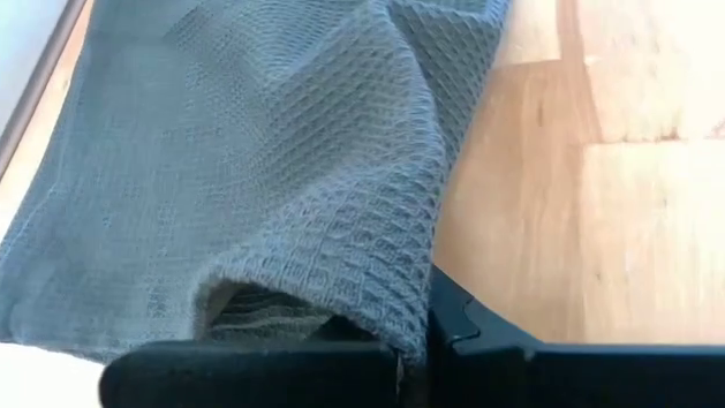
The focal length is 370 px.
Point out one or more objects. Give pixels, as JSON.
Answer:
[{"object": "hollow", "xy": [251, 309]}]

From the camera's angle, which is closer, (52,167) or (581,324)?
(581,324)

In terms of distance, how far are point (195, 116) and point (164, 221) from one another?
50 millimetres

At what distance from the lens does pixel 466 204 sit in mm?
123

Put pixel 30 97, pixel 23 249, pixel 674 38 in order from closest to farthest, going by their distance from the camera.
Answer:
pixel 674 38
pixel 23 249
pixel 30 97

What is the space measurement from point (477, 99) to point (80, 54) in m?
0.22

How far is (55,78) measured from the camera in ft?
0.74

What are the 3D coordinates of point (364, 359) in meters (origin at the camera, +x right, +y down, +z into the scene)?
(0.000, 0.014, 0.035)

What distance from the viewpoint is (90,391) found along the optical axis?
0.14 metres

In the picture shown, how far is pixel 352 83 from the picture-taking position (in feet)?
0.41

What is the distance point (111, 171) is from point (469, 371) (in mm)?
188

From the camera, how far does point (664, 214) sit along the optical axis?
0.10m

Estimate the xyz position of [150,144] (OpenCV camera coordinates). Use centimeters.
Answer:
(-10.0, -2.8, 17.6)

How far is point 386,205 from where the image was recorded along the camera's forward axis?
0.293 ft

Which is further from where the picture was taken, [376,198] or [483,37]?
[483,37]

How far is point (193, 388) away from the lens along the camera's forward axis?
36mm

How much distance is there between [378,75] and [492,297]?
77 millimetres

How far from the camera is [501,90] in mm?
133
